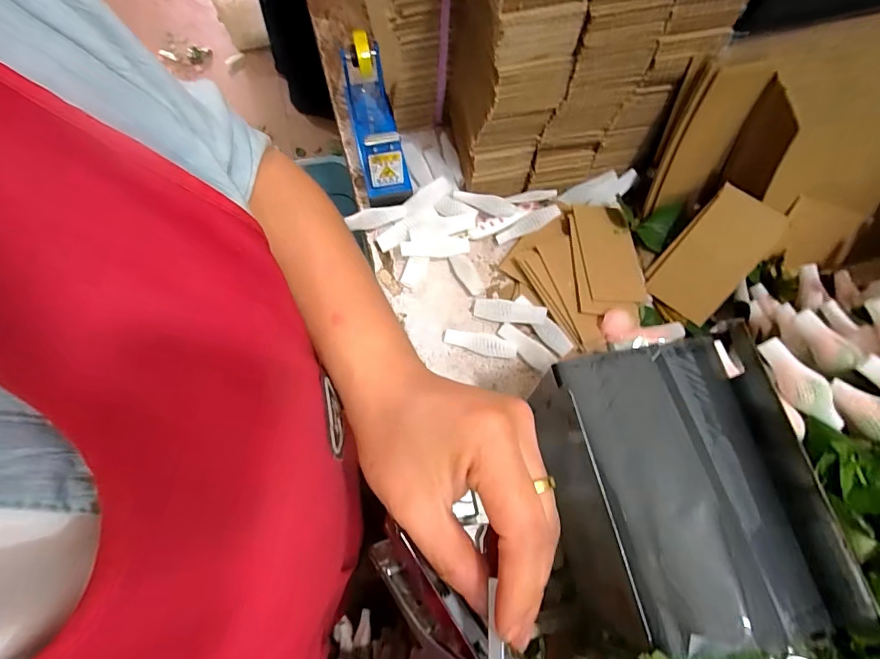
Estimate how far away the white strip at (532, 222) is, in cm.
59.8
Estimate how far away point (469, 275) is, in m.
0.571
